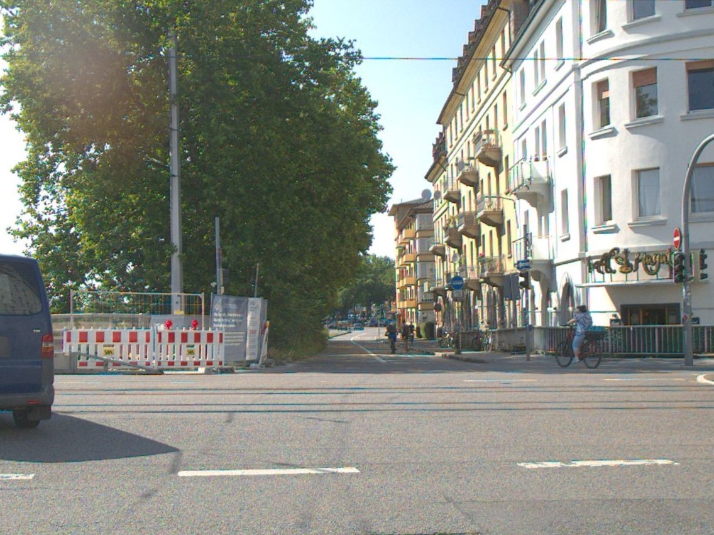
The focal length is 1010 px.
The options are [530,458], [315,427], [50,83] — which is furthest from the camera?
[50,83]

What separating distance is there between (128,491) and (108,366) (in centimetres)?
1671

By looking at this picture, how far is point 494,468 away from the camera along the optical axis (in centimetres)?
910

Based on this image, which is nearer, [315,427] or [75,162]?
[315,427]

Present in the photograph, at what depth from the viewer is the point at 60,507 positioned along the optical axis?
723 cm

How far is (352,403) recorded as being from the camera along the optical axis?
14.2 metres

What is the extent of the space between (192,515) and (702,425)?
7063 millimetres

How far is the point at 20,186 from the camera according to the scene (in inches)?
1542

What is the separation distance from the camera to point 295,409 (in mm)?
13413

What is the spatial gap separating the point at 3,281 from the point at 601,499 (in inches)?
250

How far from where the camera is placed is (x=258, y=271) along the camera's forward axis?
114 ft

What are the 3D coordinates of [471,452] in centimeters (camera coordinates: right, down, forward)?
(110, 172, 996)

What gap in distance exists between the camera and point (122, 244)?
34.5m

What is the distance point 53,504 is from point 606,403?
890cm

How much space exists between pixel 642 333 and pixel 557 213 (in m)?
12.3

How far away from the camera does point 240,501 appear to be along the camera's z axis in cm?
762

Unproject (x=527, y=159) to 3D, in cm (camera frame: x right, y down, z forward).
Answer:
(859, -520, 5264)

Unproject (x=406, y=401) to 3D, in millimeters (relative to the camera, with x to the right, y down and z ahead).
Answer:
(705, 1829, 14588)

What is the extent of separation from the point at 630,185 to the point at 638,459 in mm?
29607

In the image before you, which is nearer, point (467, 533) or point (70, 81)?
point (467, 533)

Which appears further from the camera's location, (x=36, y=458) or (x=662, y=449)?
(x=662, y=449)

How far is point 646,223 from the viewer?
3746cm

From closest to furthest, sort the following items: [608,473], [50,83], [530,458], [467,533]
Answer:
[467,533] < [608,473] < [530,458] < [50,83]
